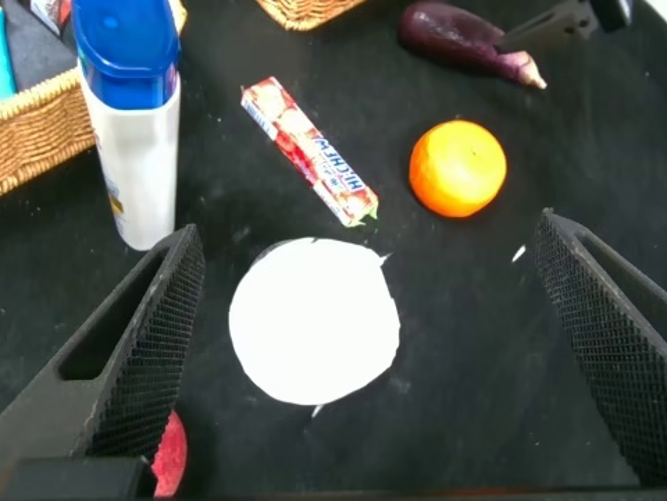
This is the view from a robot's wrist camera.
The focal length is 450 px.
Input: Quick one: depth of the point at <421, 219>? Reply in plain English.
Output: The point at <421, 219> appears at a camera distance of 36.2 cm.
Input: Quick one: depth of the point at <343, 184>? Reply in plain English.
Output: The point at <343, 184> appears at a camera distance of 32.7 cm.
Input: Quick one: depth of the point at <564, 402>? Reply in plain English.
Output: The point at <564, 402> appears at a camera distance of 34.7 cm.
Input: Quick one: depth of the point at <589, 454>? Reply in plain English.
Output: The point at <589, 454> appears at a camera distance of 33.9 cm.
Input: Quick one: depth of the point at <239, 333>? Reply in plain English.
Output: The point at <239, 333> appears at a camera distance of 27.1 cm.
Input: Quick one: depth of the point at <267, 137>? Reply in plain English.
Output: The point at <267, 137> appears at a camera distance of 34.1 cm.
